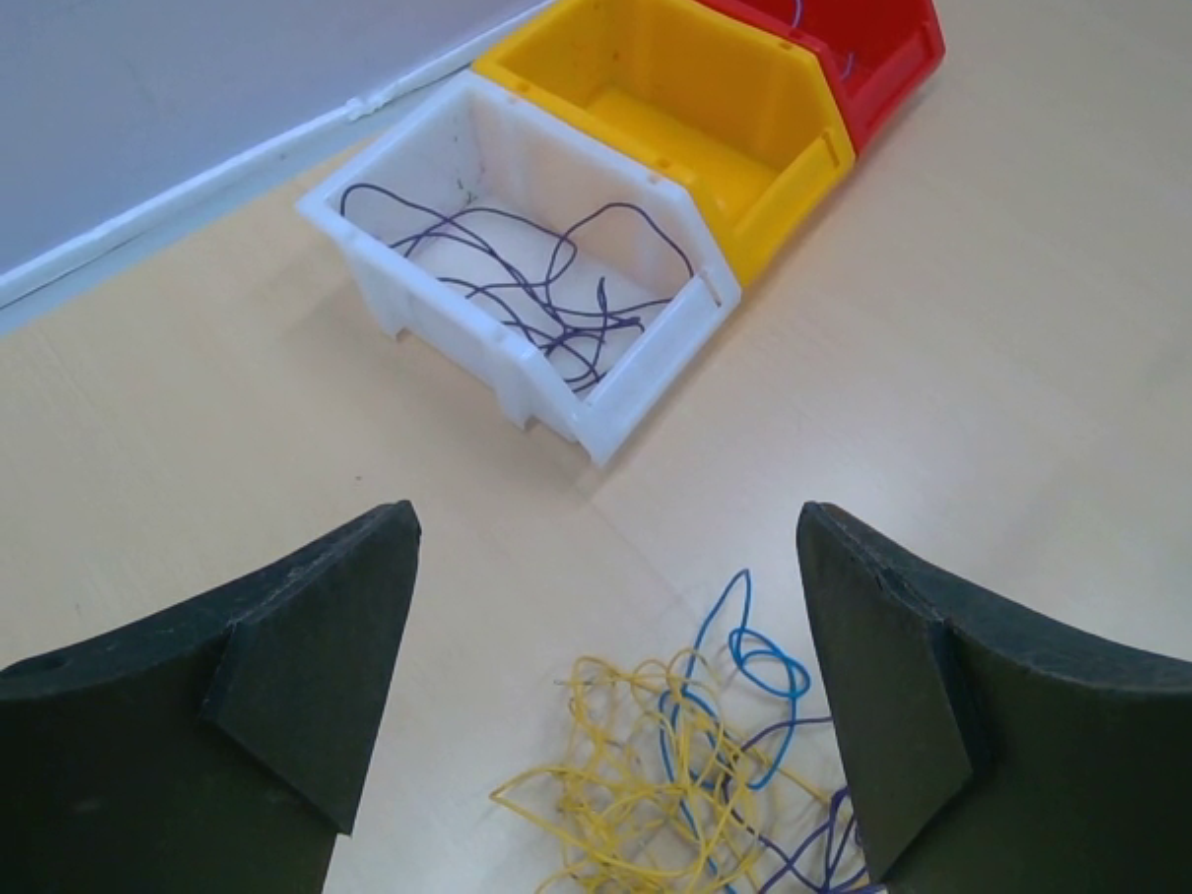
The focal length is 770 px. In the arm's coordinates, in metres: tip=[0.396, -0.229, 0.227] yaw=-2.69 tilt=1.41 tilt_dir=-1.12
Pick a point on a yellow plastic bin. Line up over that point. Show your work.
Yellow plastic bin: pixel (720, 105)
Going straight down, the gripper lands at: (619, 713)
Offset right in the picture ≈ 0.059 m
Offset up in the picture ≈ 0.337 m
Picture right, in the arm's axes = (cos(yaw), sin(yaw)) = (cos(-2.69), sin(-2.69)) = (-0.900, -0.436)
Picture up, in the arm's axes = (-sin(yaw), cos(yaw)) = (0.436, -0.900)
Move = offset right × picture right + offset up × picture up = 0.059 × (-0.900, -0.436) + 0.337 × (0.436, -0.900) = (0.094, -0.329) m
Goal = tip + move = (0.396, -0.229) + (0.094, -0.329) = (0.490, -0.558) m
Length of the move = √(0.094² + (-0.329)²) = 0.342 m
Lined up before moving (within 0.02 m)? 0.342 ≥ 0.02, so no
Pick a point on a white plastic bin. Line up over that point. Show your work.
White plastic bin: pixel (479, 146)
Going straight down, the gripper lands at: (619, 713)
Offset right in the picture ≈ -0.076 m
Offset up in the picture ≈ 0.283 m
Picture right, in the arm's axes = (cos(yaw), sin(yaw)) = (cos(-2.69), sin(-2.69)) = (-0.900, -0.436)
Picture up, in the arm's axes = (-sin(yaw), cos(yaw)) = (0.436, -0.900)
Move = offset right × picture right + offset up × picture up = -0.076 × (-0.900, -0.436) + 0.283 × (0.436, -0.900) = (0.192, -0.222) m
Goal = tip + move = (0.396, -0.229) + (0.192, -0.222) = (0.588, -0.451) m
Length of the move = √(0.192² + (-0.222)²) = 0.294 m
Lined up before moving (within 0.02 m)? 0.294 ≥ 0.02, so no
